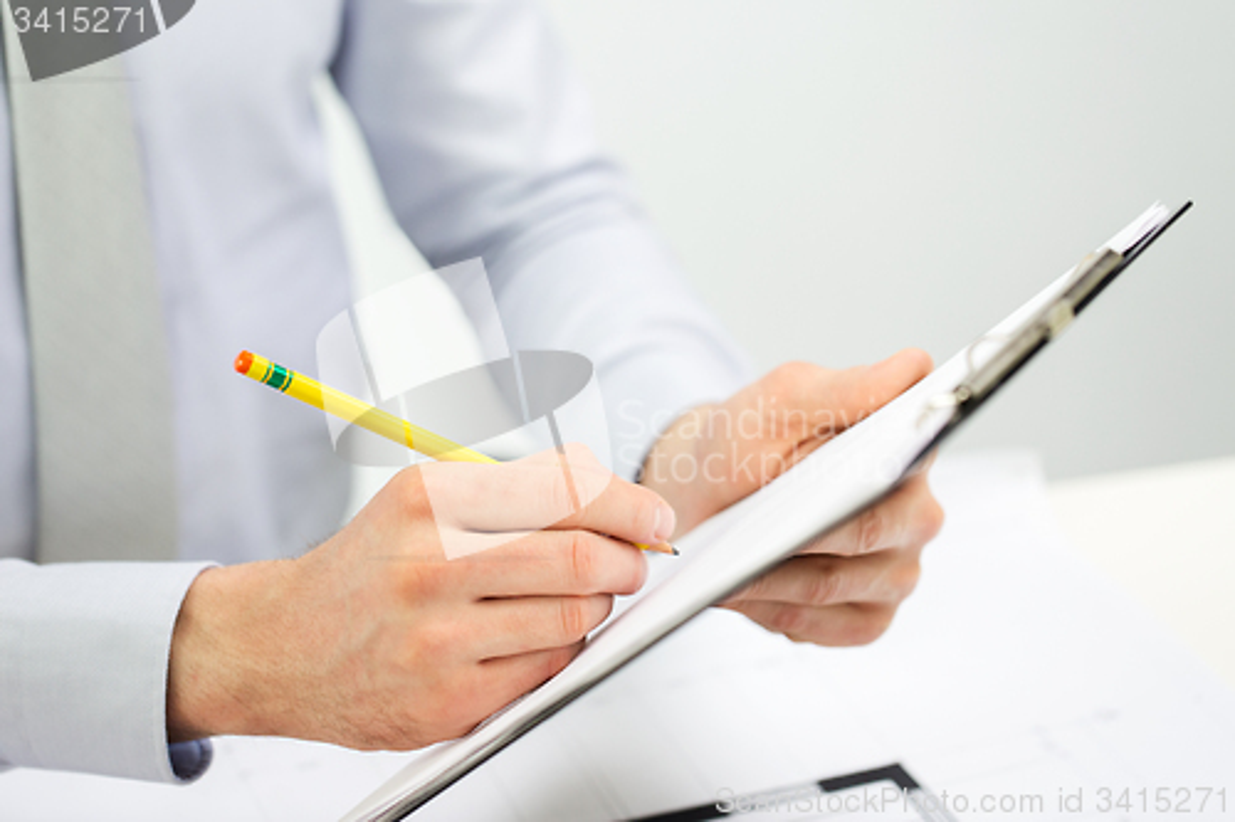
- Would the metal clip on clipboard at (1031,332) be more than 0.74 m from the camera in this shot?
(a) Yes (b) No
- b
- How far off is point (682,460) from whoever took this picture?
(a) 0.616 m (b) 0.929 m (c) 1.400 m (d) 0.409 m
- a
- Is the distance from the camera to the yellow pencil at (364,415) greater than the distance to point (50,154)?
(a) Yes (b) No
- b
- Is point (82,415) out past 0.82 m from the camera?
(a) Yes (b) No
- b
- What's the 3D distance the metal clip on clipboard at (1031,332) to the yellow pencil at (364,415)?
(a) 0.412 m (b) 0.216 m
- b
- From the camera's point of view, is point (458,519) more than 0.31 m away?
(a) No (b) Yes
- b
- How far would I have to move to get from point (82,415) to point (458,519) in a straight line?
(a) 0.185 m (b) 0.263 m (c) 0.373 m (d) 0.130 m
- b
